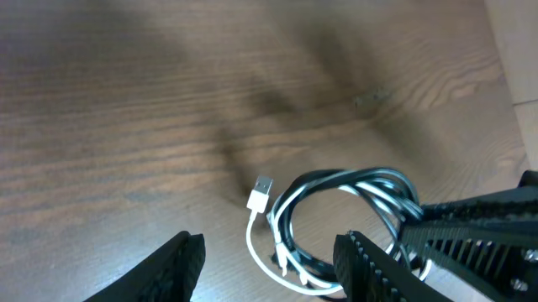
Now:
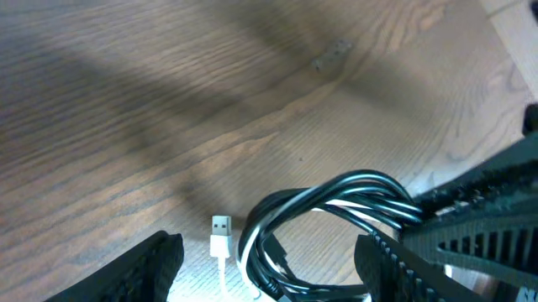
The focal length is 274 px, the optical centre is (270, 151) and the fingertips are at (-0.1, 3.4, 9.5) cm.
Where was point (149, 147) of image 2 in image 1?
[208, 125]
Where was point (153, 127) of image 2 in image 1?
[215, 110]
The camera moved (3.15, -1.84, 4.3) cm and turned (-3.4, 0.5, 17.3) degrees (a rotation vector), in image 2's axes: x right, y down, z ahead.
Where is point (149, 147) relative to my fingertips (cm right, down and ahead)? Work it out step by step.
Match in image 1: (208, 125)
Lens distortion: small
Corrected for the turn = (208, 125) rotated by (3.4, -0.5, -17.3) degrees = (198, 129)
Shift in x = 198 - 149 = 49 px
Pixels from centre = 198 - 270 = -72 px
Depth = (focal length * move right - pixels from centre * move ahead) / shift = (274 * 3.15 - (-72) * 4.3) / 49 = (863.1 - (-309.6)) / 49 = 1172.7 / 49 = 23.9 cm
Right of the camera: about -10.7 cm
Down from the camera: about -0.4 cm
From the fingertips = (right, down, depth) - fingertips = (-10.7, -0.4, 23.9) - (-0.1, 3.4, 9.5) = (-10.6, -3.8, 14.4) cm
Between the fingers? no
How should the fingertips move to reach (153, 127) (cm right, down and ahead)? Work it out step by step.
Match in image 1: (215, 110)
Lens distortion: small
Corrected for the turn = (215, 110) rotated by (3.4, -0.5, -17.3) degrees = (200, 112)
Shift in x = 200 - 153 = 47 px
Pixels from centre = 200 - 270 = -70 px
Depth = (focal length * move right - pixels from centre * move ahead) / shift = (274 * 3.15 - (-70) * 4.3) / 47 = (863.1 - (-301)) / 47 = 1164.1 / 47 = 24.8 cm
Right of the camera: about -10.7 cm
Down from the camera: about -2.2 cm
From the fingertips = (right, down, depth) - fingertips = (-10.7, -2.2, 24.8) - (-0.1, 3.4, 9.5) = (-10.6, -5.6, 15.3) cm
Between the fingers? no
